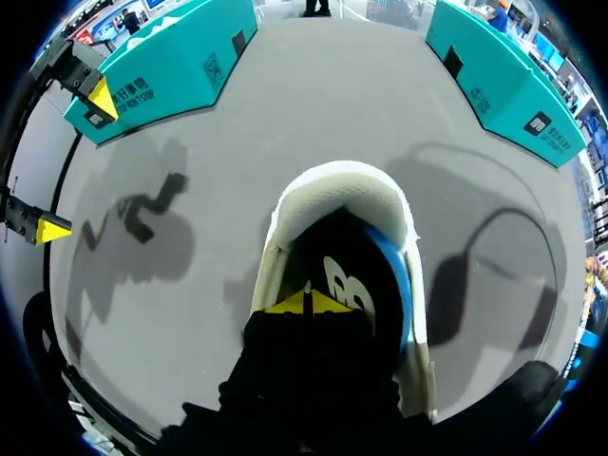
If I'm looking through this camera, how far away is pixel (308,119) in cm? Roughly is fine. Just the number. 21
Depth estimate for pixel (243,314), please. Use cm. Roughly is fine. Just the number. 16
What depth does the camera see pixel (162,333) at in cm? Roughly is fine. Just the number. 15
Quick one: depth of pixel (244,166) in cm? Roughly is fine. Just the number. 19
